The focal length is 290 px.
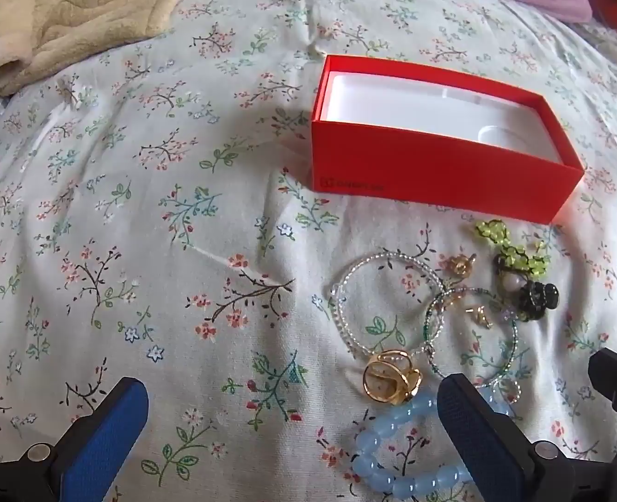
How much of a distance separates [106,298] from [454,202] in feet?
0.777

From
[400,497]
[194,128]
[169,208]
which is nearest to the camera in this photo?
[400,497]

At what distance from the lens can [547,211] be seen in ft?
0.648

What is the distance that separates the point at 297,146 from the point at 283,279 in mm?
111

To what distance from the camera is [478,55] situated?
0.325 metres

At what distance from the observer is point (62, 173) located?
0.284 metres

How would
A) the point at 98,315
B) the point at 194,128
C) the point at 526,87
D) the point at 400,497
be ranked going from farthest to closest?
1. the point at 526,87
2. the point at 194,128
3. the point at 98,315
4. the point at 400,497

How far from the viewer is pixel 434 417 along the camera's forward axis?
14.9cm

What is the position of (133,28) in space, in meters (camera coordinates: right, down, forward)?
(-0.237, -0.316, 0.351)

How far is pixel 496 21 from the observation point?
34.4cm

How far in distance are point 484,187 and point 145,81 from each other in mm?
378

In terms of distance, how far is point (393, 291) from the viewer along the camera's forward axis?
0.187 meters

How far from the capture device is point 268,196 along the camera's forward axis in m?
0.219

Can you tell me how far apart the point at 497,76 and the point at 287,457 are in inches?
16.05

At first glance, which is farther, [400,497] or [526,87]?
[526,87]

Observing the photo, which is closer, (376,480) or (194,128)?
(376,480)

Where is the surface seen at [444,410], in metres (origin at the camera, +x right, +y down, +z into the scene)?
(0.045, 0.051, 0.095)

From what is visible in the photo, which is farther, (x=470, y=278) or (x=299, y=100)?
(x=299, y=100)

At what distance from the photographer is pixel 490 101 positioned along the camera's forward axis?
0.737 ft

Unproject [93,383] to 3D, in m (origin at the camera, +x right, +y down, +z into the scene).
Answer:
(-0.124, 0.075, 0.157)

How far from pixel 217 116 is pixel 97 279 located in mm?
170

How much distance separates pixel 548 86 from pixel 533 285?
303 mm

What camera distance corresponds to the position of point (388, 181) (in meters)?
0.210
